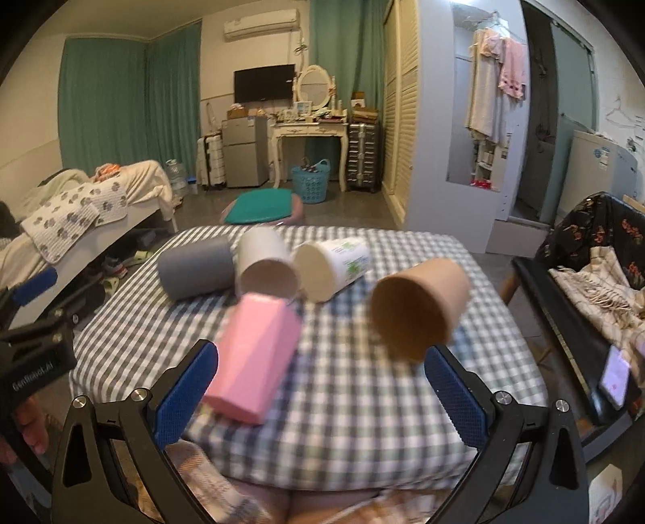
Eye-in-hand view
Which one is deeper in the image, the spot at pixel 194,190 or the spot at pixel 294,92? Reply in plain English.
It would be the spot at pixel 194,190.
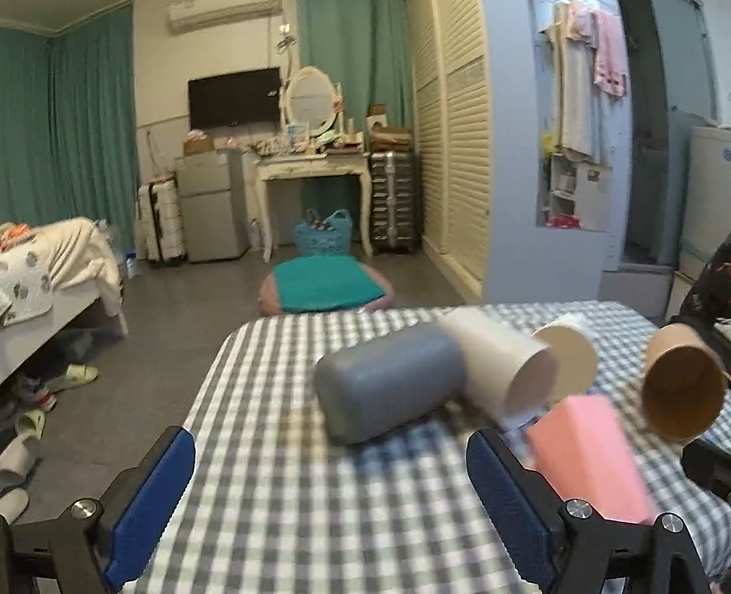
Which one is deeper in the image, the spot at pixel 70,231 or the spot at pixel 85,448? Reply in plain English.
It would be the spot at pixel 70,231.
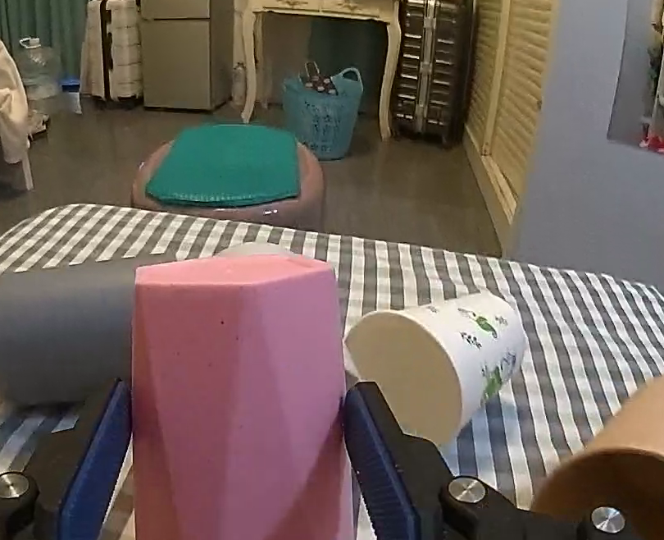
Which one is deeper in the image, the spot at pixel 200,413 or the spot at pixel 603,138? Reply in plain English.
It would be the spot at pixel 603,138.
